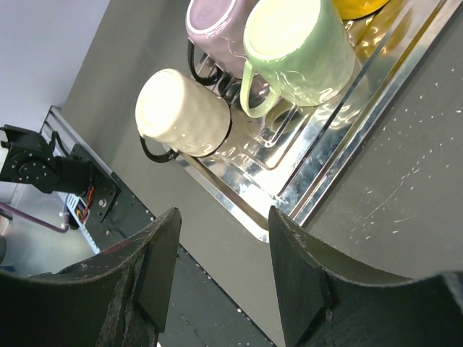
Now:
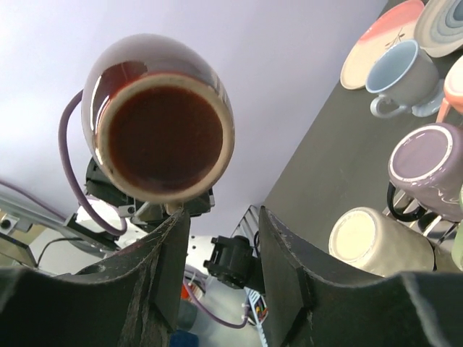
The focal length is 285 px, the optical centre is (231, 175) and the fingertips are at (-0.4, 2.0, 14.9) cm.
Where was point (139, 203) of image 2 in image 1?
out of view
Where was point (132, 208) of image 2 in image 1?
out of view
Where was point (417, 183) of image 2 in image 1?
[211, 34]
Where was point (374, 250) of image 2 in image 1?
[177, 108]
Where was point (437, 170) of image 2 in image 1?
[226, 17]
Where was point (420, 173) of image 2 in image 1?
[213, 22]
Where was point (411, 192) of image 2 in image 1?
[207, 46]
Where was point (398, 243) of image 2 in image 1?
[199, 101]
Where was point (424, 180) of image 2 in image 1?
[216, 29]
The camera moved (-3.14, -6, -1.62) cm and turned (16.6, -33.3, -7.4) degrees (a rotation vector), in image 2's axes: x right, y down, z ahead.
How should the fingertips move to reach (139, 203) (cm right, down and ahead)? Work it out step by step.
In image 1: out of view, so can't triangulate
Depth by eye ≈ 21.8 cm
Right of the camera = (x − centre x) × depth / focal length = (139 − 231) × 21.8 / 285 = -7.0 cm
Down from the camera = (y − centre y) × depth / focal length = (203 − 175) × 21.8 / 285 = 2.1 cm
Offset = (right, down, depth) − fingertips = (-7.0, 2.1, 21.8) − (-0.4, 2.0, 14.9) = (-6.6, 0.1, 6.9) cm
Between the fingers? no
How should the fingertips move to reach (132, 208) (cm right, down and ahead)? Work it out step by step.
In image 1: out of view, so can't triangulate
Depth by eye ≈ 23.3 cm
Right of the camera = (x − centre x) × depth / focal length = (132 − 231) × 23.3 / 285 = -8.1 cm
Down from the camera = (y − centre y) × depth / focal length = (208 − 175) × 23.3 / 285 = 2.7 cm
Offset = (right, down, depth) − fingertips = (-8.1, 2.7, 23.3) − (-0.4, 2.0, 14.9) = (-7.7, 0.7, 8.4) cm
Between the fingers? no
